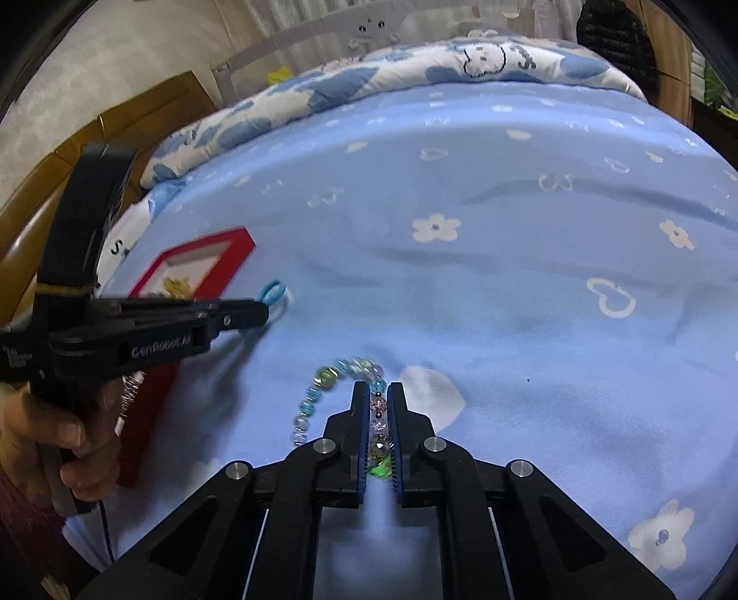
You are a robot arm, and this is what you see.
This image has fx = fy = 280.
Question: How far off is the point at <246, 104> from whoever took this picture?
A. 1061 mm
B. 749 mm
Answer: B

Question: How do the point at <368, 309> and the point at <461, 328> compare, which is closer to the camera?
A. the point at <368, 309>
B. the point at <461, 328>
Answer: B

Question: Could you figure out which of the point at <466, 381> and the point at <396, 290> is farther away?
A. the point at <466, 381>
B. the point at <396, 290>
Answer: B

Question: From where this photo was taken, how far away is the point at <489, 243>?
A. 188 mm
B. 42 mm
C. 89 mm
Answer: A

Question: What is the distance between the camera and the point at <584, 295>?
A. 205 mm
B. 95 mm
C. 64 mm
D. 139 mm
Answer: D

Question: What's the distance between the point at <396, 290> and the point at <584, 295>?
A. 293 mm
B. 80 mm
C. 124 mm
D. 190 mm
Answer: C

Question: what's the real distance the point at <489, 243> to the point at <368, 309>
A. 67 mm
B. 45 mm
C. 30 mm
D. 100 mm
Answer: D

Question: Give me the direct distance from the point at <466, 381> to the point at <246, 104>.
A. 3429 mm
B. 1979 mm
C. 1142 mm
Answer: C

